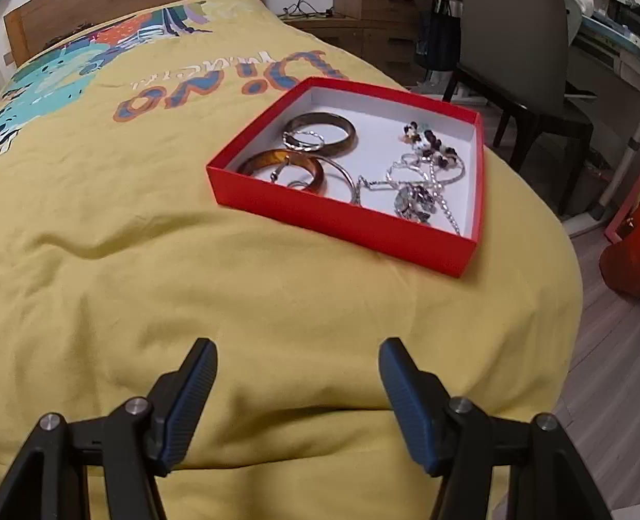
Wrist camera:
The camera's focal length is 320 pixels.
Estimate the distance that separates the grey chair at 519,62 and the shallow red box at 333,221.

83.9 centimetres

Which would the camera see as farther away: the grey chair at 519,62 or the shallow red box at 333,221?

The grey chair

Where along the depth axis is the point at 289,498, counting from the camera?

11.6 centimetres

What distance separates the point at 416,109 from the camera?

31.4 centimetres

Is the point at 221,13 or is the point at 100,168 the farther one from the camera?

The point at 221,13

